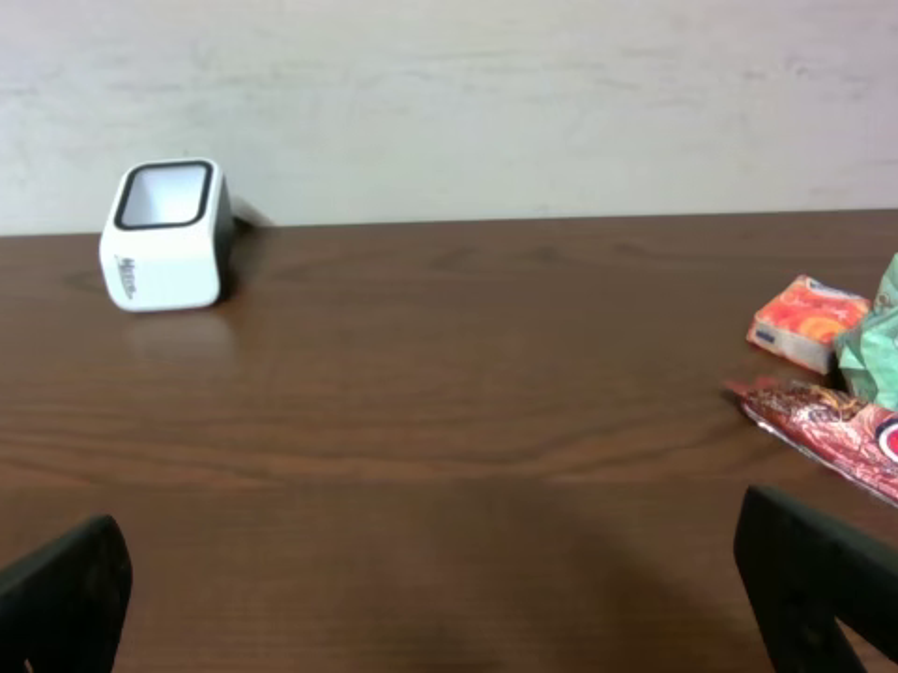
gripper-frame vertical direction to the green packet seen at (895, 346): down
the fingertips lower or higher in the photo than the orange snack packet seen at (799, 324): lower
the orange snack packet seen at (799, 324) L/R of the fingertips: right
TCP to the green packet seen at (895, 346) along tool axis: 0.23 m
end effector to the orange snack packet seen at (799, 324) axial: 0.28 m
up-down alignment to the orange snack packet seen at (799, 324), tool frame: 0.08 m down
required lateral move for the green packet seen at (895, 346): right
